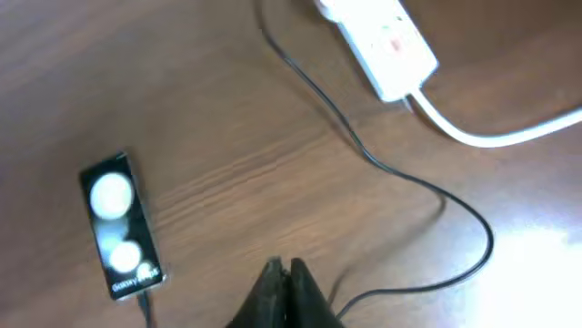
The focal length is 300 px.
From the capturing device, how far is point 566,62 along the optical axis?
0.309 metres

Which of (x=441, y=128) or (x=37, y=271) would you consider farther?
(x=37, y=271)

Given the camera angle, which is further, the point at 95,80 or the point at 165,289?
the point at 95,80

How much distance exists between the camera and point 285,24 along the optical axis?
0.366 metres

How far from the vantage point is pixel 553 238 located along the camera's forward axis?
0.286m

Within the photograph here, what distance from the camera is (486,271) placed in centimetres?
29.0

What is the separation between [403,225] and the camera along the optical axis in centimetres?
30.8

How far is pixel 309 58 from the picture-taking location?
35.3 cm

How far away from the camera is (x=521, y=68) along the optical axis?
0.314 m

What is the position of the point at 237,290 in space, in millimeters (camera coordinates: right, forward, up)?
(-56, 324, -140)

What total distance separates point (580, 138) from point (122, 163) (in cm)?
50.5

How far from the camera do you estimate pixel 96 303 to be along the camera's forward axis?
1.134ft

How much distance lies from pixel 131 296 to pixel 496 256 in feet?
1.308

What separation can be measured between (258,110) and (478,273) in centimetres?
29.0

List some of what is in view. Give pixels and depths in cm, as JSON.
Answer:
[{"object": "socket", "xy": [382, 36], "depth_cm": 31.4}]

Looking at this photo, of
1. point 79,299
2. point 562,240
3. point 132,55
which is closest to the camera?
point 562,240

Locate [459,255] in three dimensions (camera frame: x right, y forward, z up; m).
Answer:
(0.173, 0.296, -0.093)

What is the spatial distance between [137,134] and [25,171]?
16.7cm
